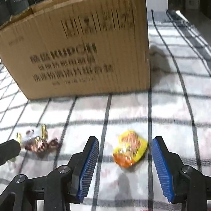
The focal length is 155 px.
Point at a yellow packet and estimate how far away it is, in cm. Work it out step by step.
Position in the image: (129, 147)
Edge pixels: (118, 144), (144, 156)
Apparent size = √((144 - 118)² + (156 - 144)²) = 29 px
True size ≈ 3.2 cm
Depth = focal length · true size / apparent size = 155 · 3.2 / 29 = 17.1 cm
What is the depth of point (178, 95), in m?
0.225
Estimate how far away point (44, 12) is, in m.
0.138
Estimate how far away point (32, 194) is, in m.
0.057
